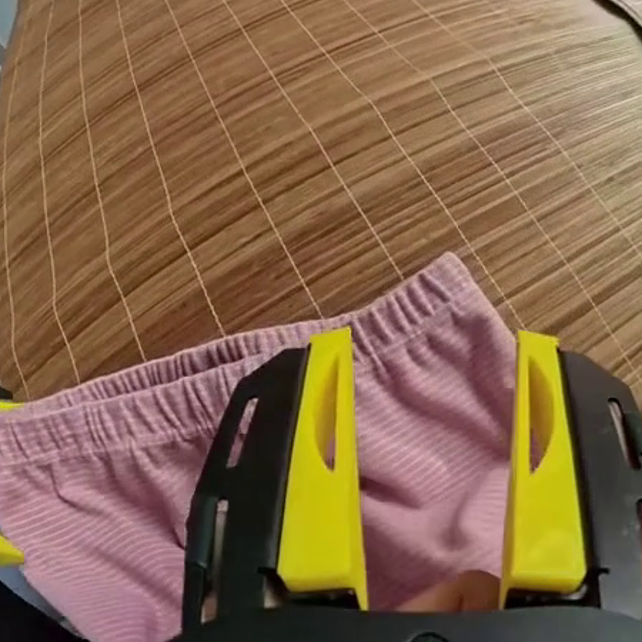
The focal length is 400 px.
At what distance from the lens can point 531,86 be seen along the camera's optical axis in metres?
0.347

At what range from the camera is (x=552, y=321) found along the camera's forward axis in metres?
0.294

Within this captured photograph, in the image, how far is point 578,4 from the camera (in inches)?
14.65

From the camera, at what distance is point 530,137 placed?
0.333 m

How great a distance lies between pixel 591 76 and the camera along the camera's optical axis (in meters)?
0.340

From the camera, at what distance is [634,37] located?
346 millimetres

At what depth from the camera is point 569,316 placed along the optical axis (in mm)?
292

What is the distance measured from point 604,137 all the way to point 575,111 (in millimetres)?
41

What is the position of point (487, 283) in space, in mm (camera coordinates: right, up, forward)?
(135, 33, 311)

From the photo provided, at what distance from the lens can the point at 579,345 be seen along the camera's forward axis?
0.285m

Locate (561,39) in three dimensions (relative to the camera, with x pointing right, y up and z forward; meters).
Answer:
(0.258, 0.353, 0.357)

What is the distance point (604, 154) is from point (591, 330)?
19.2 cm

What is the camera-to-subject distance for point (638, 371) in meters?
0.267

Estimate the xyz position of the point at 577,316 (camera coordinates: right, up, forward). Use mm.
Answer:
(214, 8, 291)
